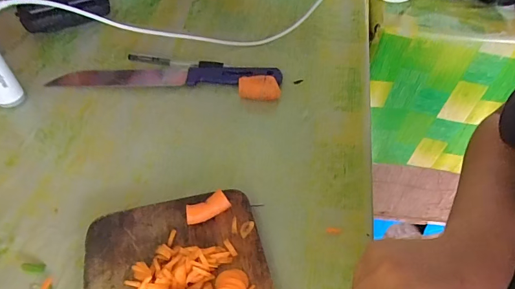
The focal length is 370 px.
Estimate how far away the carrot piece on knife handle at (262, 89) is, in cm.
41.1
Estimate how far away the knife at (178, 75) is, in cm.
43.3
